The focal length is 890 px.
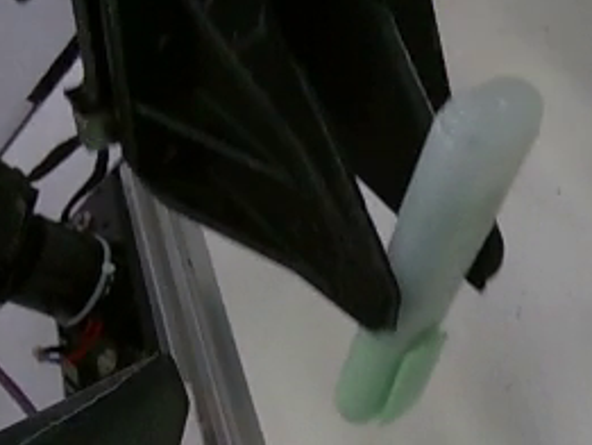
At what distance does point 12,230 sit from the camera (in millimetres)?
585

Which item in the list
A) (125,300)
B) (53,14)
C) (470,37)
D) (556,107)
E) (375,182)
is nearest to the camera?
(375,182)

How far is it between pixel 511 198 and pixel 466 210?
0.241 meters

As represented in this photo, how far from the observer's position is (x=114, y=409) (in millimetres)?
127

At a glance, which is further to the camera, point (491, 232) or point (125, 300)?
point (125, 300)

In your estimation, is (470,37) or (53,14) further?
(53,14)

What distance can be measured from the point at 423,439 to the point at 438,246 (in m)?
0.226

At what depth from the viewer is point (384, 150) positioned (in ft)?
0.725

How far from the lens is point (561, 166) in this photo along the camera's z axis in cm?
38.7

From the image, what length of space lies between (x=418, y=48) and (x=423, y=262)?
2.10 inches

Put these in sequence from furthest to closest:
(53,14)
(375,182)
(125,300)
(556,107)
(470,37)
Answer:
(53,14), (125,300), (470,37), (556,107), (375,182)

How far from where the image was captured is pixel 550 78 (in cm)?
41.5

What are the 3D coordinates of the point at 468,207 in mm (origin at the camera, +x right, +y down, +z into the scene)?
(34, -3, 171)

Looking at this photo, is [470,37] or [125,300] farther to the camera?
[125,300]

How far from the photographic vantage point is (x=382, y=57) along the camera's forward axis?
21.0cm

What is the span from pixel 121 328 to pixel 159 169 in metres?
0.394

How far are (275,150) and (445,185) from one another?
0.150 feet

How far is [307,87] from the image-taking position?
0.193m

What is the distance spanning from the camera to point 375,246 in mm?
190

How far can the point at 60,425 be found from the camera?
0.374 feet

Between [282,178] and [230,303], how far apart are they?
0.344 meters

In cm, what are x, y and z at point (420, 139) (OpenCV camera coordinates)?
(2.9, -1.9, 20.7)

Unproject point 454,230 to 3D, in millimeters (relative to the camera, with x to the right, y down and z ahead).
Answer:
(32, 1, 177)
